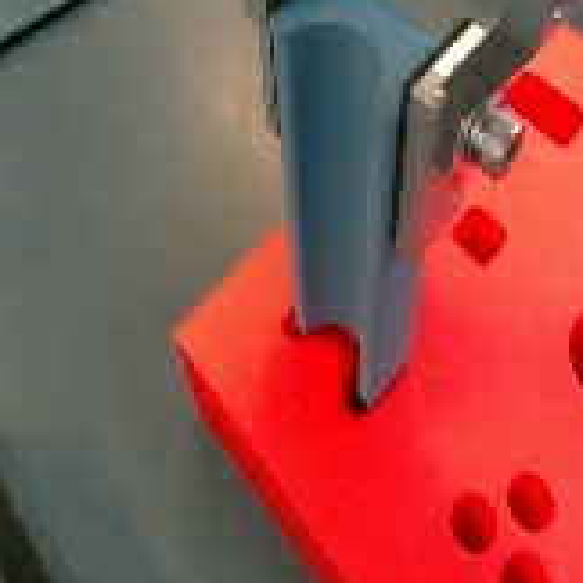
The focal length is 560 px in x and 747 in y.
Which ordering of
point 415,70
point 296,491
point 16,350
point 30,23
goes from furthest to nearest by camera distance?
point 30,23
point 16,350
point 296,491
point 415,70

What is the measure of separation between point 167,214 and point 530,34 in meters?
0.23

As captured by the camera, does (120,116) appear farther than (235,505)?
Yes

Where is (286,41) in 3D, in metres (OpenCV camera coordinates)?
(-0.001, -0.044, 0.132)

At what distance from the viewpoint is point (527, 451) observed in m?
0.19

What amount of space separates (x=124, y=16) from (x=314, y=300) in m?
0.26

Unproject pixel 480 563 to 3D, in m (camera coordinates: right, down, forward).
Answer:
(0.059, 0.064, 0.173)

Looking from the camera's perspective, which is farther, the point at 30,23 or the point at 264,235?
the point at 30,23

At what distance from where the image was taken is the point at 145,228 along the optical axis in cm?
29.9

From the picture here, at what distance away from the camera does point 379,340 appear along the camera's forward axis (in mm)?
166

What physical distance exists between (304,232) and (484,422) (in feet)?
0.27

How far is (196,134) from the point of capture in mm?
326

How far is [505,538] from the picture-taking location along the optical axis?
175mm

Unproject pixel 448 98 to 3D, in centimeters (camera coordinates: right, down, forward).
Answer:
(3.1, -2.9, 10.8)

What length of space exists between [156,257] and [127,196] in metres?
0.04

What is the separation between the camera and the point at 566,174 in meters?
0.24

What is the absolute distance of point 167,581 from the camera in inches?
8.83

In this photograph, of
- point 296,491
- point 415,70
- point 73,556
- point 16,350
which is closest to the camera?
point 415,70

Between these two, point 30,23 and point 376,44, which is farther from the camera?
point 30,23

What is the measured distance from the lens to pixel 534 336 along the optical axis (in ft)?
0.67

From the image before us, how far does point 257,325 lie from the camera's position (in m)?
0.21

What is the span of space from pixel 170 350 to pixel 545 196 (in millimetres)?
176

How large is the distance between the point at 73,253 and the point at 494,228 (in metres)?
0.21
